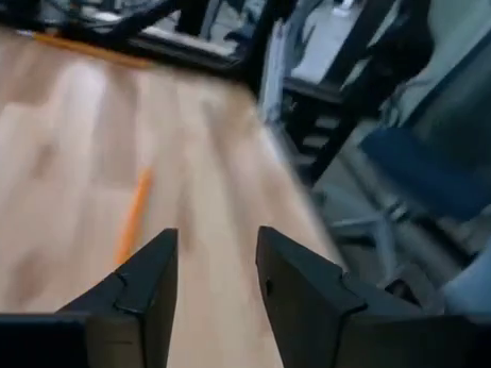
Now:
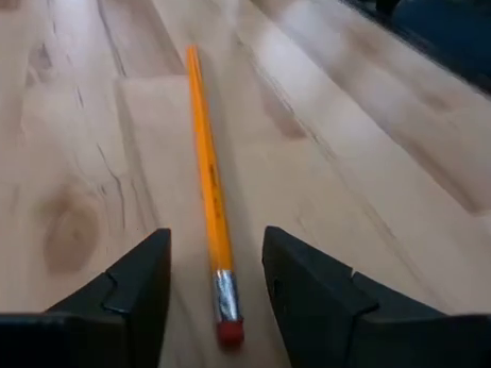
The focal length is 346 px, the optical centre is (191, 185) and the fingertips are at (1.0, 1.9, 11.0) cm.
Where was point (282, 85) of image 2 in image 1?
[196, 211]
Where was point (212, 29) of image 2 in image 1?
[170, 156]
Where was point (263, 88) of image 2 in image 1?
[183, 212]
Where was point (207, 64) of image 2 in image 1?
[153, 185]
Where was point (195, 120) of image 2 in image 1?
[129, 224]
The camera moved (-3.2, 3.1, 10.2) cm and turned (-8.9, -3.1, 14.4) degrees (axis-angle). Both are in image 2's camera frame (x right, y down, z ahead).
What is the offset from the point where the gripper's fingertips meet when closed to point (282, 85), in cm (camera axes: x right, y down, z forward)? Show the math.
Match in image 1: (196, 211)
Lens distortion: small
Corrected for the turn = (196, 211) rotated by (8.9, 3.1, -14.4) degrees = (214, 153)
Parallax in x = 214 - 282 = -68 px
Pixels from centre = 214 - 191 = 23 px
Depth = (focal length × move right - pixels from centre × move ahead) / parallax = (346 × (-3.2) - 23 × 10.2) / (-68) = (-1107.2 - 234.6) / (-68) = -1341.8 / (-68) = 19.7 cm
Right of the camera = (x - centre x) × depth / focal length = (282 - 191) × 19.7 / 346 = 5.2 cm
Down from the camera = (y - centre y) × depth / focal length = (85 - 185) × 19.7 / 346 = -5.7 cm
Offset = (right, down, depth) - fingertips = (5.2, -5.7, 19.7) - (1.0, 1.9, 11.0) = (4.2, -7.6, 8.7) cm
Between the fingers? no
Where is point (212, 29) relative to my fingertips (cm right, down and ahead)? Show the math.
Match in image 1: (170, 156)
Lens distortion: small
Corrected for the turn = (170, 156) rotated by (8.9, 3.1, -14.4) degrees = (175, 105)
Parallax in y = 105 - 29 = 76 px
Pixels from centre = 105 - 185 = -80 px
Depth = (focal length × move down - pixels from centre × move ahead) / parallax = (346 × 3.1 - (-80) × 10.2) / 76 = (1072.6 - (-816)) / 76 = 1888.6 / 76 = 24.8 cm
Right of the camera ≈ 1.5 cm
Down from the camera ≈ -11.4 cm
Offset = (right, down, depth) - fingertips = (1.5, -11.4, 24.8) - (1.0, 1.9, 11.0) = (0.5, -13.3, 13.8) cm
Between the fingers? no
